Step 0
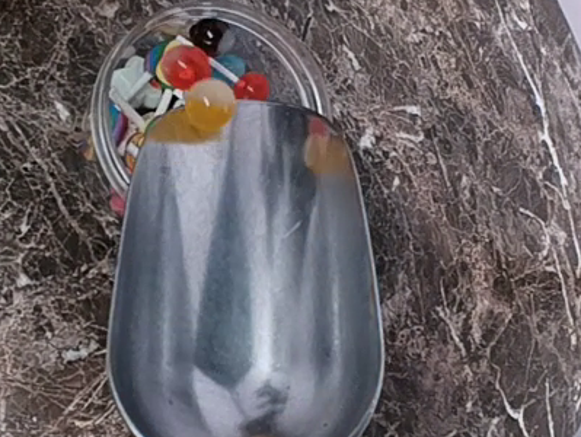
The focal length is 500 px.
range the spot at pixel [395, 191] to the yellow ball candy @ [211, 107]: 17 centimetres.
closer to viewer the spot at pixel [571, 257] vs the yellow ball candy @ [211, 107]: The yellow ball candy @ [211, 107].
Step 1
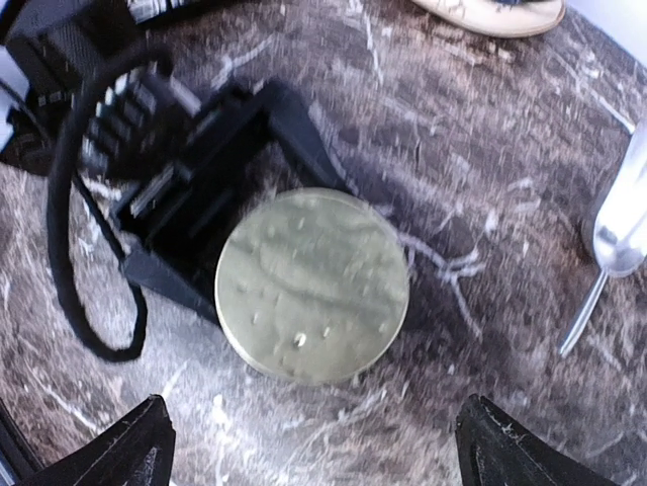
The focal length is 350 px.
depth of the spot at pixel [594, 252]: 17 centimetres.
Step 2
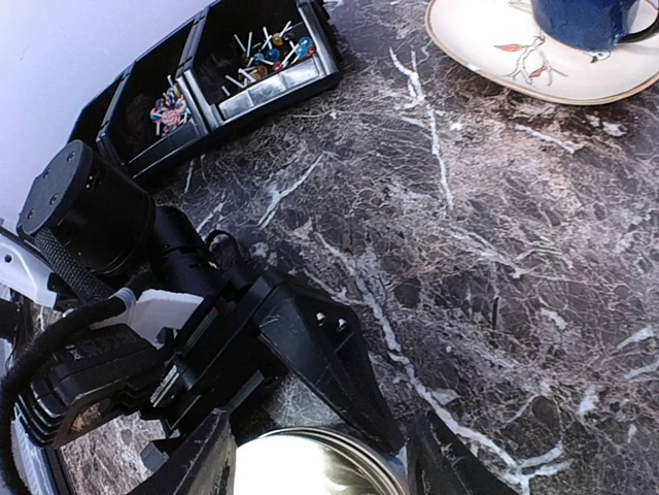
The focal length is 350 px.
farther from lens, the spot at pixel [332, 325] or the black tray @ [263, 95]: The black tray @ [263, 95].
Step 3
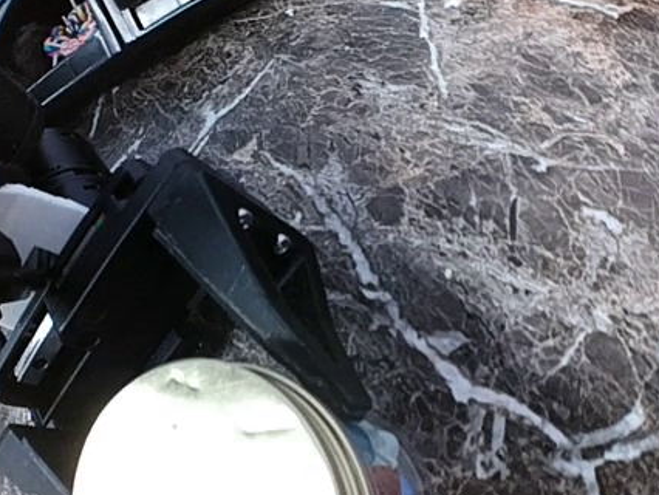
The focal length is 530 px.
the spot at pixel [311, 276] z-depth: 17 centimetres.
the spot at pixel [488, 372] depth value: 16 centimetres.
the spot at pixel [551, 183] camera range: 18 centimetres.
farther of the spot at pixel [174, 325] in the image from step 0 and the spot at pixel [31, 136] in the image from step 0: The spot at pixel [31, 136] in the image from step 0.
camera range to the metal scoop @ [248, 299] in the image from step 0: 12 centimetres.
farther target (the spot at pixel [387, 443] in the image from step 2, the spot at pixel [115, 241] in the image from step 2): The spot at pixel [115, 241] in the image from step 2.
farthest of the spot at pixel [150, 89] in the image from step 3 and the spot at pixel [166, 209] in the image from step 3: The spot at pixel [150, 89] in the image from step 3.
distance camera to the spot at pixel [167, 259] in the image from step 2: 19 centimetres.
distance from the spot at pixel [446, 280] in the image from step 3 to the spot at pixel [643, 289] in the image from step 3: 7 centimetres.
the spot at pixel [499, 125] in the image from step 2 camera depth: 20 centimetres.
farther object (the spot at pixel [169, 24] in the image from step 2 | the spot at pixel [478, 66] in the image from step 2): The spot at pixel [169, 24] in the image from step 2.
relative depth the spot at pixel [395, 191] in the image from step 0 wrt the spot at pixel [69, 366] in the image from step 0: 10 centimetres.
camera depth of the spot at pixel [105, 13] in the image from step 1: 12 centimetres.
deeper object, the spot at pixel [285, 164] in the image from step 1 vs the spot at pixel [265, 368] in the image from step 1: The spot at pixel [285, 164] in the image from step 1.
